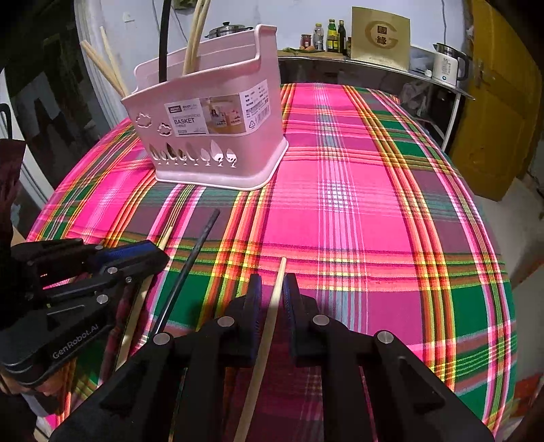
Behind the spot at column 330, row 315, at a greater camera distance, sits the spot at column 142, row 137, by 2.5 inches.
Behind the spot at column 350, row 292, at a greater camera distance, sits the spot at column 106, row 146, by 9.5 inches.
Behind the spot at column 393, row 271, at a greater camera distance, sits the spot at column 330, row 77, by 36.0 inches.
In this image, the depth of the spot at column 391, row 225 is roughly 5.6 inches.
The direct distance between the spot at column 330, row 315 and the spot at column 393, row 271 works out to 2.1 inches.
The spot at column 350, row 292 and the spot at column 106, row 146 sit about 22.0 inches from each other.
